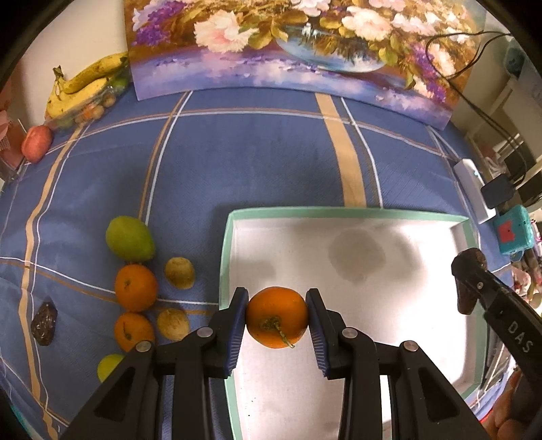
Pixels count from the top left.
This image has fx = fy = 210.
**Camera-to-point at (305, 104) range?**
24.4 centimetres

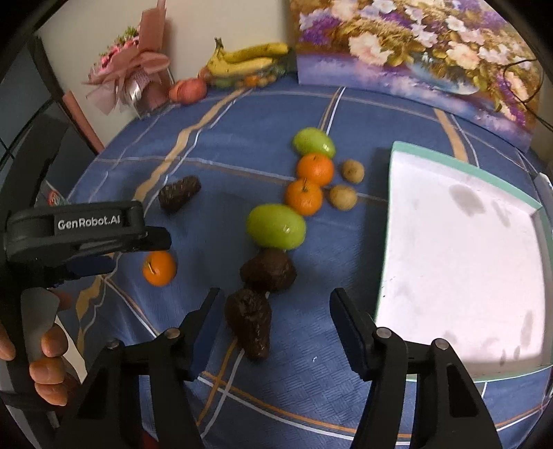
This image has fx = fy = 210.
**Camera-to-point at (237, 407) range?**
12.6 centimetres

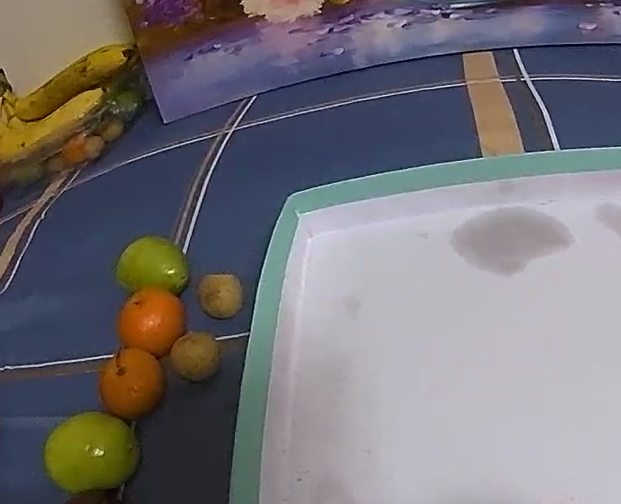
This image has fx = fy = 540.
**Camera-to-point at (485, 478) range?**
17.7 centimetres

